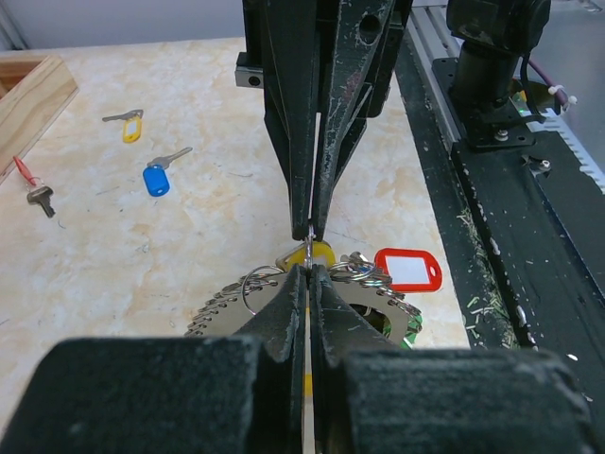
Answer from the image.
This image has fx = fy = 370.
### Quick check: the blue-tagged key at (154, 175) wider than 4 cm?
No

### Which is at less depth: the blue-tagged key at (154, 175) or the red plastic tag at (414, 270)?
The red plastic tag.

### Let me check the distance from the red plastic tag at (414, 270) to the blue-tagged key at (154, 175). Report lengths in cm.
Around 30.9 cm.

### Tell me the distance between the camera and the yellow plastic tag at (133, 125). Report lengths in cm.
About 46.3 cm.

